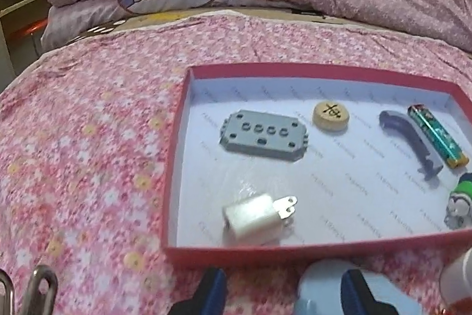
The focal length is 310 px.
### Is the horizontal gap from the wooden disc near (x=331, y=114) to the left edge bigger than half the image width?
Yes

### If this image were displayed mirrored, would the part of the blue case near (x=324, y=306) show up on the right or left half?
Left

### A point further along the ray from the wooden disc near (x=331, y=114) past the green lighter near (x=437, y=136) lies on which side of the green lighter near (x=437, y=136), right or left?
Right

### If a waterline drawn on the image rose steadily from its bottom edge, which of the white plug near (x=256, y=223) or the green lighter near (x=437, y=136) would it reach first?
The white plug

### Is it true that the wooden disc near (x=331, y=114) is closer to the camera than the white plug near (x=256, y=223)?
No

